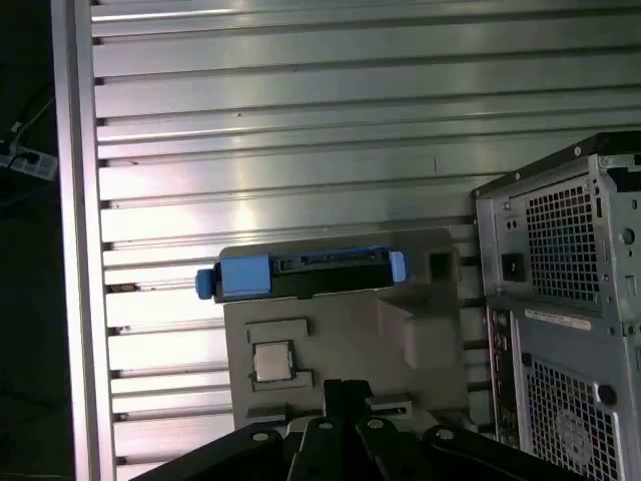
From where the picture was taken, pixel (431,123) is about 0.388 meters away.
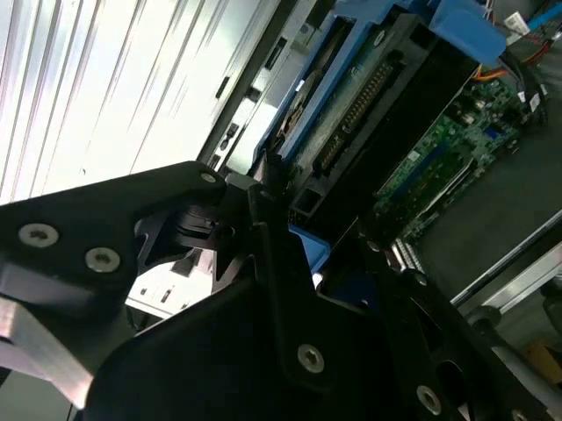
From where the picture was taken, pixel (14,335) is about 0.065 meters away.
